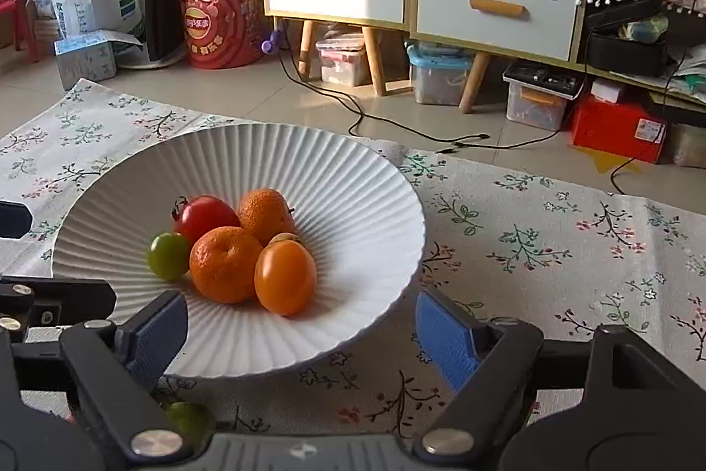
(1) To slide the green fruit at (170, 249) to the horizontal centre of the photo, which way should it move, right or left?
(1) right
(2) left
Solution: (1) right
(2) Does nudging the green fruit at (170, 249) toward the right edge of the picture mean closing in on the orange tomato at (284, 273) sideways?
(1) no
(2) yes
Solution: (2) yes
